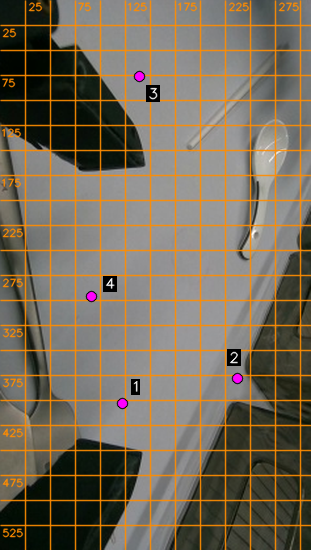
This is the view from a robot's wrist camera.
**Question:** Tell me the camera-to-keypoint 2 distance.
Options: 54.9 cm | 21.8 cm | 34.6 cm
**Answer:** 21.8 cm

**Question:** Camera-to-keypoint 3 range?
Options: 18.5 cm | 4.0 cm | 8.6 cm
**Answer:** 18.5 cm

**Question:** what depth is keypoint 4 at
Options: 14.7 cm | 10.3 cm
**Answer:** 14.7 cm

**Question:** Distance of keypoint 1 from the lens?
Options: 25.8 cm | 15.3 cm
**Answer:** 15.3 cm

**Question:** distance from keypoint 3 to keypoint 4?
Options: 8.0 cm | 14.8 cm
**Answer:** 14.8 cm

